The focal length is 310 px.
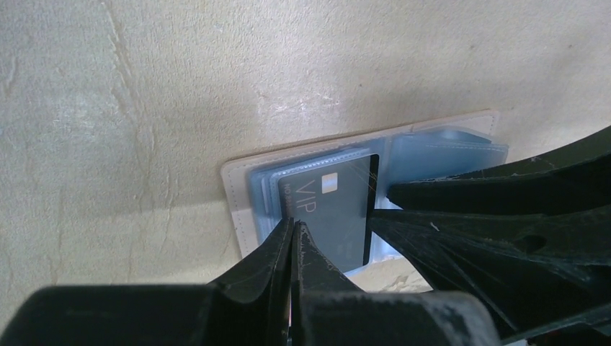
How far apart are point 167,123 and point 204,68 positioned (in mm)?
28

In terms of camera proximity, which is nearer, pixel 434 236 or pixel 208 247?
pixel 434 236

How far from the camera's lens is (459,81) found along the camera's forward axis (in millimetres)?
162

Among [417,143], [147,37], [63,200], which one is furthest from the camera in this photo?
[417,143]

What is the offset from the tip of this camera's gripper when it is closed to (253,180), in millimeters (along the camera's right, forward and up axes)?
(-20, 3, 22)

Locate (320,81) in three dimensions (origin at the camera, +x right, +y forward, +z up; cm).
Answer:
(0.5, 13.9, 4.2)

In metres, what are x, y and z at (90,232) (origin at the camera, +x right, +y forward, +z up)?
(-0.104, 0.144, -0.027)

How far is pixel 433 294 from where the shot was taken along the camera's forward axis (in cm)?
3.3

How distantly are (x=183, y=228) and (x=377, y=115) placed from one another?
0.378 feet

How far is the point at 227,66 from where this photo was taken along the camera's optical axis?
0.406ft

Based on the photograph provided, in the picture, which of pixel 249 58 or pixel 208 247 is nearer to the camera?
pixel 249 58

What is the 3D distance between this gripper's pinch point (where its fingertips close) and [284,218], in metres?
0.008

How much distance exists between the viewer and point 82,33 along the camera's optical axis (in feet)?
0.341

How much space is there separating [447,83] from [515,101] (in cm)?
5.5

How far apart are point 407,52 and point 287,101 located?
61 millimetres

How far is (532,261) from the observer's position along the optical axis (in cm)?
11.1

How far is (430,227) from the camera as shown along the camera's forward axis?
14.0cm

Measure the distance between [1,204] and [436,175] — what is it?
213mm

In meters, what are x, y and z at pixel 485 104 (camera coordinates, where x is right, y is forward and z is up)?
(0.101, 0.176, 0.041)

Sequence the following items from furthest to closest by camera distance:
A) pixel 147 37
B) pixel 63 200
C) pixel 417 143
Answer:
pixel 417 143 > pixel 63 200 > pixel 147 37

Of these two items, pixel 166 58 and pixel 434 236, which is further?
pixel 434 236

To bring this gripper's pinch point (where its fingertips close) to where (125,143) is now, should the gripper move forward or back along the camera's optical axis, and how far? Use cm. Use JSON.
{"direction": "back", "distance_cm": 2.1}

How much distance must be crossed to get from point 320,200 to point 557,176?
10.1 cm

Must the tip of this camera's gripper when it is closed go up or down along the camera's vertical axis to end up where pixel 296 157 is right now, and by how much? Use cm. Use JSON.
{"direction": "up", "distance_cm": 3.3}

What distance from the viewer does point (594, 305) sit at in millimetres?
98

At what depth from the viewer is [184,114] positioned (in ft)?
0.421

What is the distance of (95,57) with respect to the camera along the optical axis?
109mm
